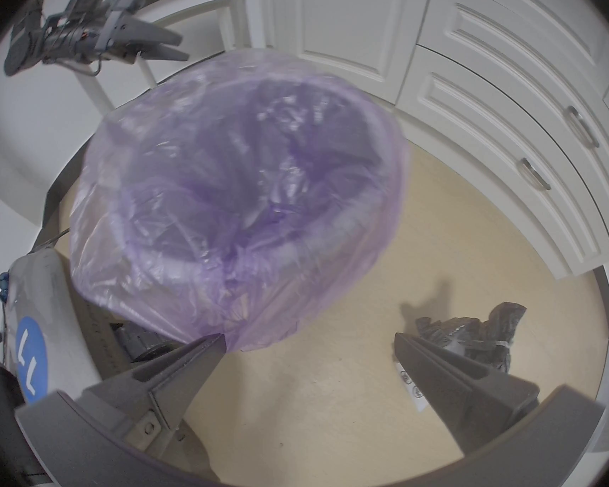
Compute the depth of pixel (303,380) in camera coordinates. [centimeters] 25.3 centimeters.
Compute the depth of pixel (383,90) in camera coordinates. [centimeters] 39.0 centimeters.
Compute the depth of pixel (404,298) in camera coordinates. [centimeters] 30.2 centimeters.
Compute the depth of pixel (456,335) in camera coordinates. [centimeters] 18.6 centimeters.
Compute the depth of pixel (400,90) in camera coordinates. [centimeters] 35.7 centimeters.
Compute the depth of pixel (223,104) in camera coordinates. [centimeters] 17.7 centimeters.
